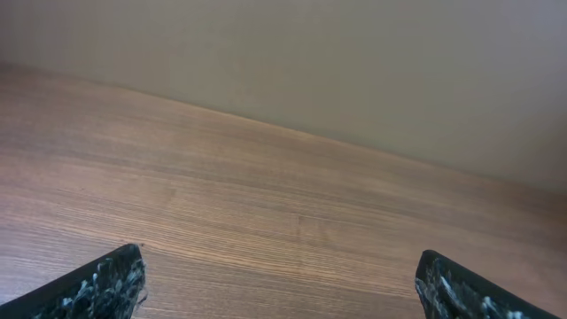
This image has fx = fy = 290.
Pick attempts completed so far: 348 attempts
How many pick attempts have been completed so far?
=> 348 pick attempts have been completed so far.
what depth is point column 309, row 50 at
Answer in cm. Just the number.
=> 55.6
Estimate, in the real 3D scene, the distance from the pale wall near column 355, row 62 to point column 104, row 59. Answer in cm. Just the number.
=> 49.8
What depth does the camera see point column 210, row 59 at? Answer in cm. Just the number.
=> 56.5
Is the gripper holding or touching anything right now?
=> No, the gripper doesn't appear to be holding anything.
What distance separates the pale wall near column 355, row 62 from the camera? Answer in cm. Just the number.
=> 56.8
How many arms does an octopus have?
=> An octopus has eight arms.
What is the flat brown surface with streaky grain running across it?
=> A wood-look surface, like a tabletop or floor
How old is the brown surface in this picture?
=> Can't tell from the photo
